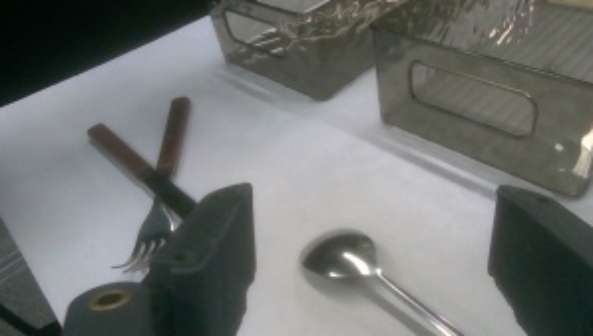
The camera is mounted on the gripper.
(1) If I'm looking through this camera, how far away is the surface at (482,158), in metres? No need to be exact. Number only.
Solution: 0.27
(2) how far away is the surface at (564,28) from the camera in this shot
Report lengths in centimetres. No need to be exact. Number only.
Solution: 38
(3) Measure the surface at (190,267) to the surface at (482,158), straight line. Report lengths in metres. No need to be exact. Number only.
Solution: 0.24
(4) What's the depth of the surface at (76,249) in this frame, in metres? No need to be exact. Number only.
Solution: 0.29
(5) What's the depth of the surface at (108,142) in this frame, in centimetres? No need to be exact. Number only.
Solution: 37
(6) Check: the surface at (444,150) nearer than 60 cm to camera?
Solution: Yes.
